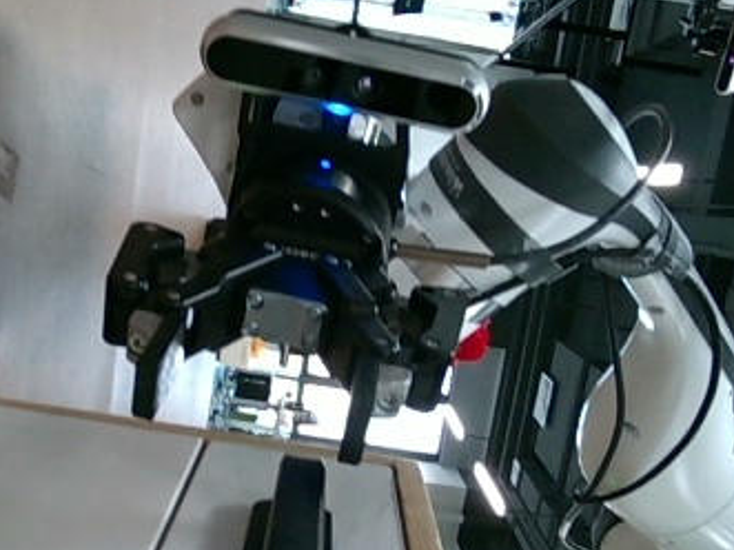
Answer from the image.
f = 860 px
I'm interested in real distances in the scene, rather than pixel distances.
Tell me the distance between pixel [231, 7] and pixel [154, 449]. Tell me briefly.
About 85.9 centimetres apart.
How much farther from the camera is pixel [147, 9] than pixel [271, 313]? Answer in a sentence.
The gap is 26.9 centimetres.
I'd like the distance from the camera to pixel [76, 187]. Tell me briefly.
Maybe 51.0 centimetres.
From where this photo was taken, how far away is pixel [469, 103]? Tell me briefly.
Somewhere near 34.4 centimetres.
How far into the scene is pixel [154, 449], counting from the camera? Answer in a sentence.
I'd say 33.6 centimetres.
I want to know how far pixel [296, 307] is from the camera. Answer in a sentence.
It's 36.8 centimetres away.
